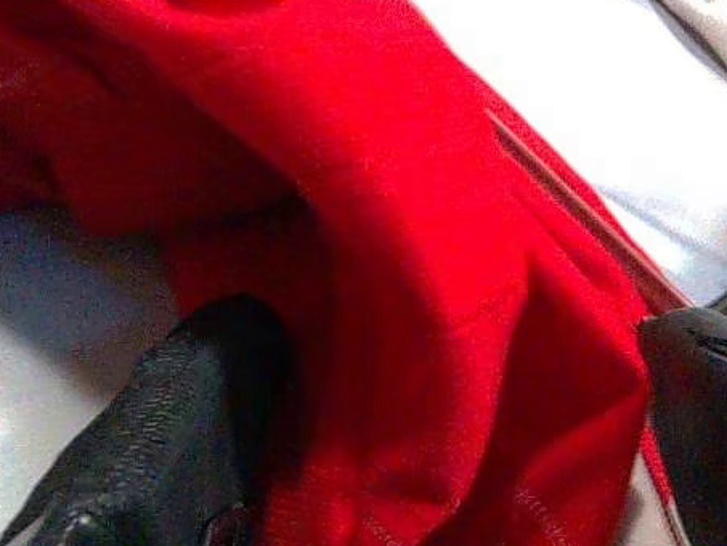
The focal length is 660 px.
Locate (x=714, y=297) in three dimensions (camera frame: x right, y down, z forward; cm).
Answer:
(10.2, 0.7, 18.3)

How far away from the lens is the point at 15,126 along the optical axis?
9.3cm

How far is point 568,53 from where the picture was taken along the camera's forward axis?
0.265m

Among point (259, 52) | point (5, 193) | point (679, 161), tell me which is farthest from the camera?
point (679, 161)

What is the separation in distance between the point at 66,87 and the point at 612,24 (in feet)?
0.926

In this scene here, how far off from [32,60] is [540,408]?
0.081 m

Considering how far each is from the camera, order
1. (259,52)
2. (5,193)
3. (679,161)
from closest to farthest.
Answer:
(259,52) < (5,193) < (679,161)

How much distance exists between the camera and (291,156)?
2.84 inches

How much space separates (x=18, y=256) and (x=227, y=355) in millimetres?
53

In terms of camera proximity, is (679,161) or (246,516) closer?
(246,516)

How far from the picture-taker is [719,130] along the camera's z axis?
260 millimetres

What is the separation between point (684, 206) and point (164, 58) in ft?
0.617

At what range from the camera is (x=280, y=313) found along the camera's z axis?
3.65 inches

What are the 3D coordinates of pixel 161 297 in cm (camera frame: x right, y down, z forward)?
(-3.5, 0.4, 11.4)

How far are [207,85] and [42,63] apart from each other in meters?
0.026

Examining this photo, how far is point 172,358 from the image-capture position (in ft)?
0.244

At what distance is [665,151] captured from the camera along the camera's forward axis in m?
0.231

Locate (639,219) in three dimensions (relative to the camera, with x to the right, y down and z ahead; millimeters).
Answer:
(85, -16, 196)

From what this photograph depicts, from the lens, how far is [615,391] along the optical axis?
0.300 ft

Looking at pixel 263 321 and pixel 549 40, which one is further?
pixel 549 40

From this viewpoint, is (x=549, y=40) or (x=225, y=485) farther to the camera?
(x=549, y=40)

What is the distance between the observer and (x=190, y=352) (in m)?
0.075

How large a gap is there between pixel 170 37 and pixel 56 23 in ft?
0.066
